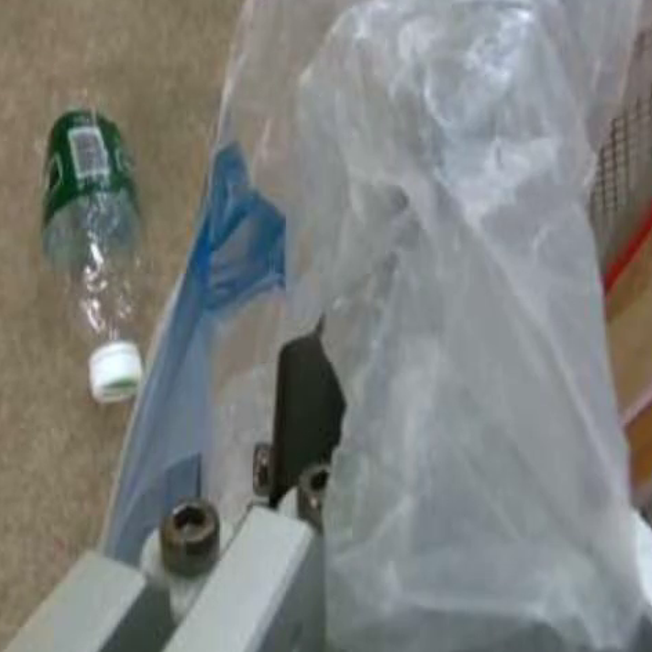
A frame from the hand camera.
(1) How far back from the lens is the plastic bottle located at (91, 213) (cm)?
Solution: 40.6 cm or so.
(2) How much jaw opening does the plastic bottle located at (91, 213) require (cm)?
Solution: About 5.4 cm across.
